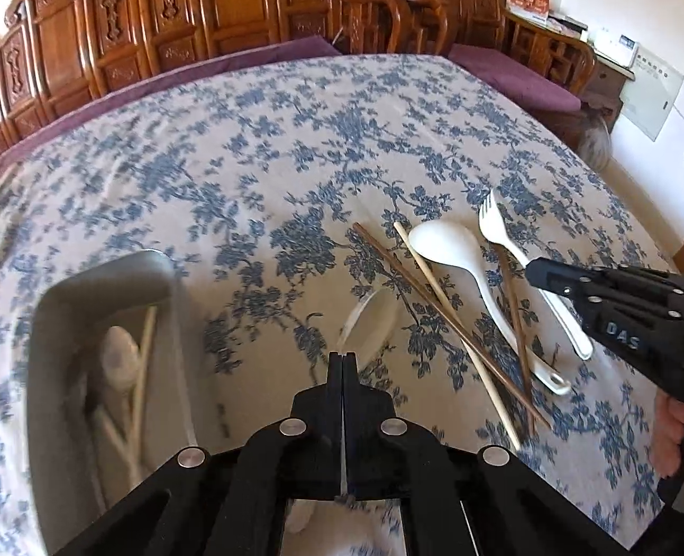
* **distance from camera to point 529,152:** 35.5 centimeters
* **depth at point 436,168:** 31.5 centimeters
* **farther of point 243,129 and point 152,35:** Point 152,35
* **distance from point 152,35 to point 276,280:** 118.2 centimeters
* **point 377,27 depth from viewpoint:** 66.1 centimeters
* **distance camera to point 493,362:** 19.4 centimeters
